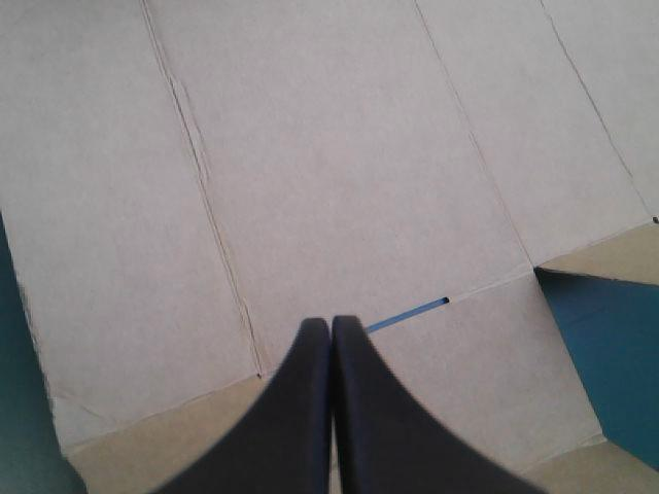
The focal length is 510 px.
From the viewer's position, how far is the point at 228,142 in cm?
30.0

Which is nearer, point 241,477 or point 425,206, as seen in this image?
point 241,477

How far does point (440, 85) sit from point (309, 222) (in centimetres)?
13.4

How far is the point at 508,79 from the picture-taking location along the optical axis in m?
0.356

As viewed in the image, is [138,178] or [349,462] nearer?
[349,462]

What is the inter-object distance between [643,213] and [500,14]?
17.1cm

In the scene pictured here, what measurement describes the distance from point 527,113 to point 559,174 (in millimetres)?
47

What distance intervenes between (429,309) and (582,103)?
0.192 meters

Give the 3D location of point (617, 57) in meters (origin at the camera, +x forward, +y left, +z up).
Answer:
(0.384, -0.218, 0.123)

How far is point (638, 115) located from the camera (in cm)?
37.4

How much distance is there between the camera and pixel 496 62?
35.8cm

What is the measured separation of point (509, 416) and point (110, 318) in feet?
0.743

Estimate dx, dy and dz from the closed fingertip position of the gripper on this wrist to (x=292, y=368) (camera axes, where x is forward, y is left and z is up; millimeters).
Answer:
(-28, 7, 5)

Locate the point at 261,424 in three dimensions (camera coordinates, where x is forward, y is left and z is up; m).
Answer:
(0.075, 0.009, -0.030)

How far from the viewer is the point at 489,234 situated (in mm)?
322

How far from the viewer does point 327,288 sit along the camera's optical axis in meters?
0.291

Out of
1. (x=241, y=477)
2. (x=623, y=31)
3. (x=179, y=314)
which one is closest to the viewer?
(x=241, y=477)

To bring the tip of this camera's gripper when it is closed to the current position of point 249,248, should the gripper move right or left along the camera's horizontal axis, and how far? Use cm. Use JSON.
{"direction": "left", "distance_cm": 4.4}

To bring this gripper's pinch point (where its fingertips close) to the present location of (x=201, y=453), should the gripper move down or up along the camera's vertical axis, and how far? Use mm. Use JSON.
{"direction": "down", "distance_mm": 84}

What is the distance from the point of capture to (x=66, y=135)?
0.281 metres

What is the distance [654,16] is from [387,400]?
450mm

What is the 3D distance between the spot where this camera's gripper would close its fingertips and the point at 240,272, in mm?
169

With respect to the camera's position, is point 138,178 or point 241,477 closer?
point 241,477

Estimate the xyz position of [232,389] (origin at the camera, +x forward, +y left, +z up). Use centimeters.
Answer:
(26.8, 4.9, -8.8)

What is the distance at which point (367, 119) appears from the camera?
1.064ft

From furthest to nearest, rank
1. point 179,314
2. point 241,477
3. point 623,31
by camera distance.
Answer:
point 623,31 → point 179,314 → point 241,477

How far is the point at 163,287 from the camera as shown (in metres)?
0.272
